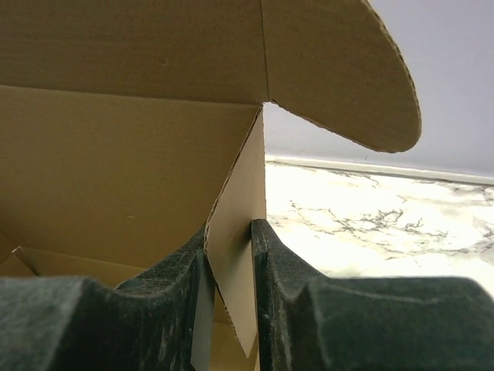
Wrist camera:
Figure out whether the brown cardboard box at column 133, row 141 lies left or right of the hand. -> Left, as far as I can tell.
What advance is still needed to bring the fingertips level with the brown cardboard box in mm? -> 49 millimeters forward.
